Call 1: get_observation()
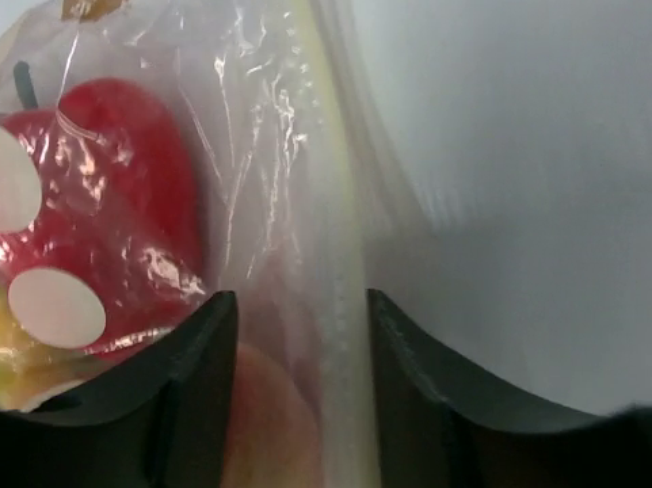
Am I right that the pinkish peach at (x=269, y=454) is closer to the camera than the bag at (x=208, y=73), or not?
Yes

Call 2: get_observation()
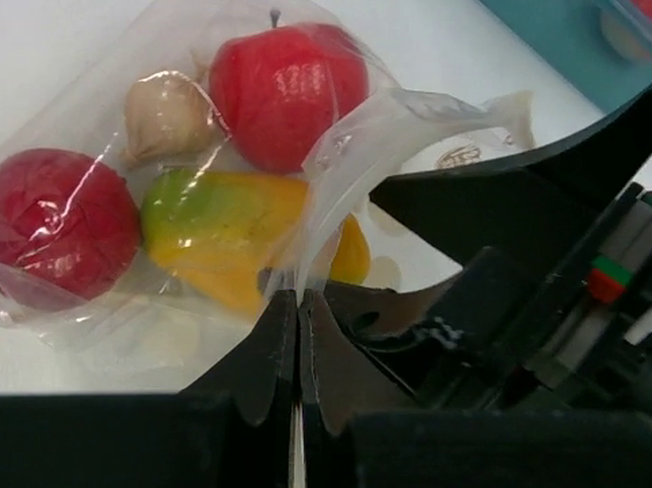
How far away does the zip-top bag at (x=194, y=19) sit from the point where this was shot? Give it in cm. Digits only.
29.6

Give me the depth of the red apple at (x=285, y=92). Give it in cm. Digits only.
23.1

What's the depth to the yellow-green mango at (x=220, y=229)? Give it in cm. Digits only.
23.0

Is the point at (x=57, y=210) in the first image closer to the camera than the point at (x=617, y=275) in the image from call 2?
No

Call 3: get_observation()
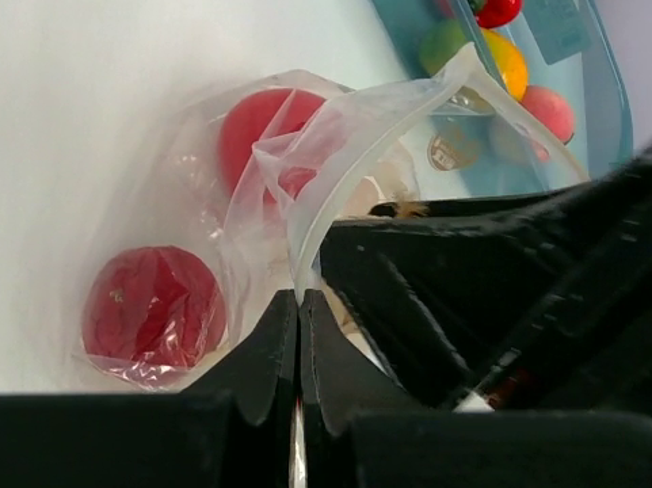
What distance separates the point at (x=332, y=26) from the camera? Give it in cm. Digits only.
40.1

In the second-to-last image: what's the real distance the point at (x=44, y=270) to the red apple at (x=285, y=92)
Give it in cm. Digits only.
12.3

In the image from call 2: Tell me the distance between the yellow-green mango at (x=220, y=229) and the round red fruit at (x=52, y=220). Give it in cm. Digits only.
6.8

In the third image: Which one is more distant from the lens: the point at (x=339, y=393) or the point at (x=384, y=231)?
point at (x=384, y=231)

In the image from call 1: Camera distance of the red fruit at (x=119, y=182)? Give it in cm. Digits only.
13.6

